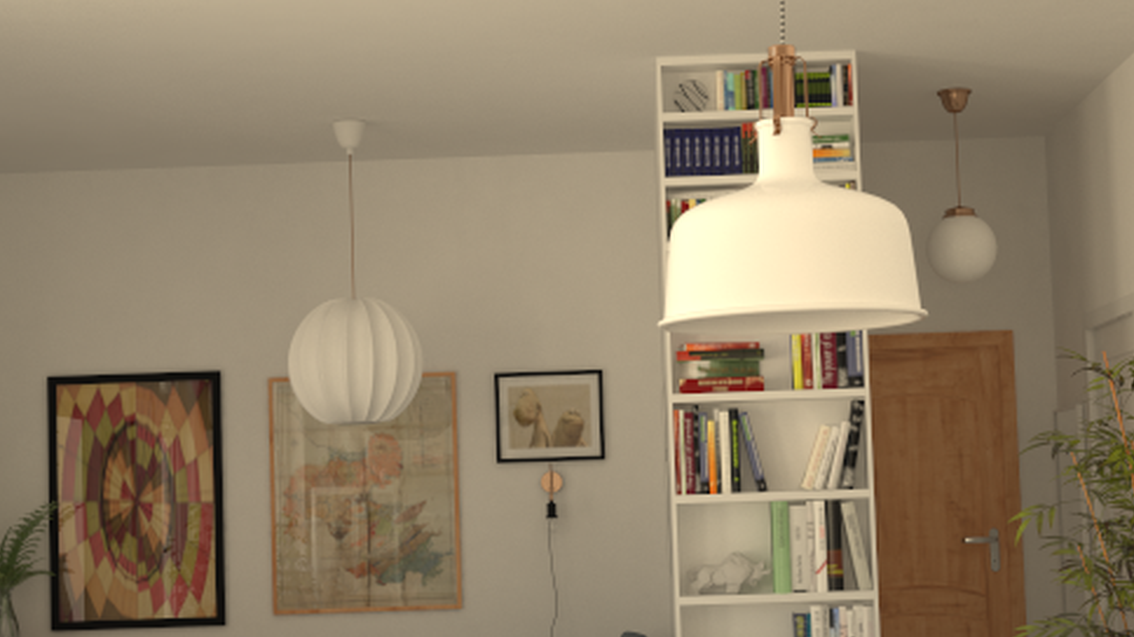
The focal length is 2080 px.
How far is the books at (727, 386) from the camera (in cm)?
744.6
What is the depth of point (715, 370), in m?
7.427
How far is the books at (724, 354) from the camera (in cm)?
747.5
